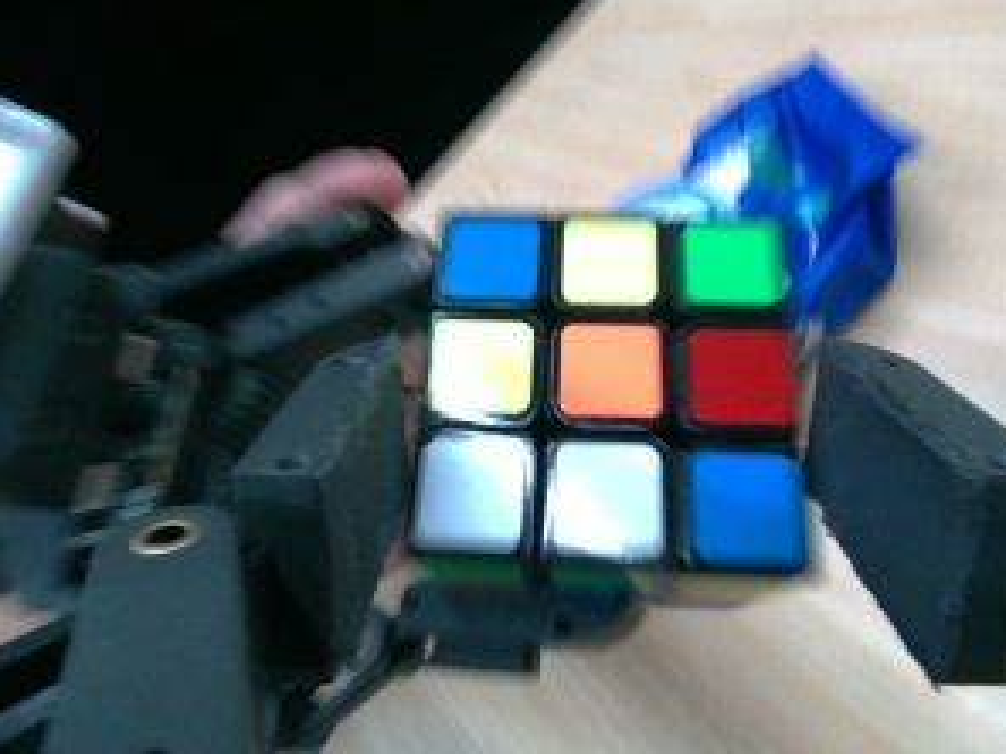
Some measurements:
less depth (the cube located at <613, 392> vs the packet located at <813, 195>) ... cube
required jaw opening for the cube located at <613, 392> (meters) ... 0.054
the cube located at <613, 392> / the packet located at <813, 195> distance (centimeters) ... 20.5
